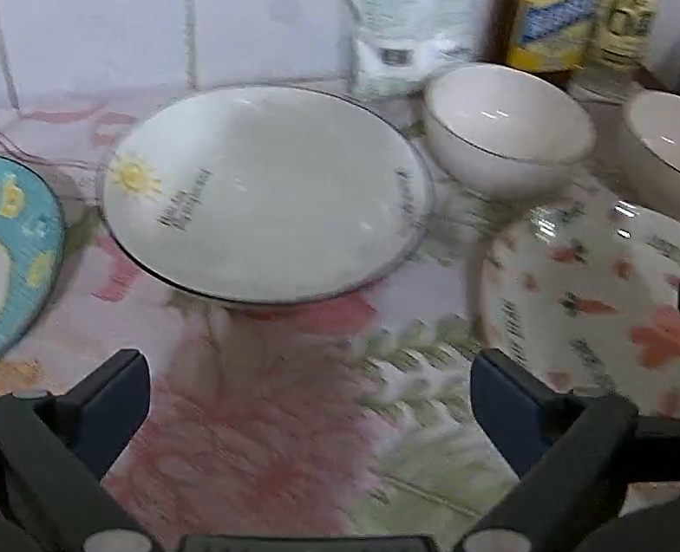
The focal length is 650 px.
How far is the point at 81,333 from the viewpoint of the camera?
1.118ft

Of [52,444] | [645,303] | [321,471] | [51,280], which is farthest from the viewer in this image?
[645,303]

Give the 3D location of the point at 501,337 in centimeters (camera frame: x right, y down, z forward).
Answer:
(8.8, 3.4, 34.3)

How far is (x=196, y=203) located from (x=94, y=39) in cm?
17.2

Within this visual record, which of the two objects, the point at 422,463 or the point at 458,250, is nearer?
the point at 422,463

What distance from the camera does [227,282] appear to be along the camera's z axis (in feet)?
1.191

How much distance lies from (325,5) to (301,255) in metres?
0.228

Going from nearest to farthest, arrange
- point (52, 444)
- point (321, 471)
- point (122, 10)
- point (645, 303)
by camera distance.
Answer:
point (52, 444) < point (321, 471) < point (645, 303) < point (122, 10)

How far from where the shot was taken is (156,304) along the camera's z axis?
1.180 feet

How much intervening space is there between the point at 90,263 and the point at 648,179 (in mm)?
380

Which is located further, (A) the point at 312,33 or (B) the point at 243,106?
(A) the point at 312,33

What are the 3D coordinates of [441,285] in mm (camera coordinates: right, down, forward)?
(61, 6, 389)

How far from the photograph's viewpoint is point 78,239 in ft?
1.264

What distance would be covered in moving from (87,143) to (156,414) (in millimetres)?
233

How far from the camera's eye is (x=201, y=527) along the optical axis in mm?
278

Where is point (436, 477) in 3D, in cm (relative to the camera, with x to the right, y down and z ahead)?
(4.8, 9.9, 30.5)

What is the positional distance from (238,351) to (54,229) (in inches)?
5.13

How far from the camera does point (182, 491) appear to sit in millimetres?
288

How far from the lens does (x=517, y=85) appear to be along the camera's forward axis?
1.503 feet

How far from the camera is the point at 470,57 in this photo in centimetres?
50.8

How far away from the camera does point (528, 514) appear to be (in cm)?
7.1

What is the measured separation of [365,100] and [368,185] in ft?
0.392
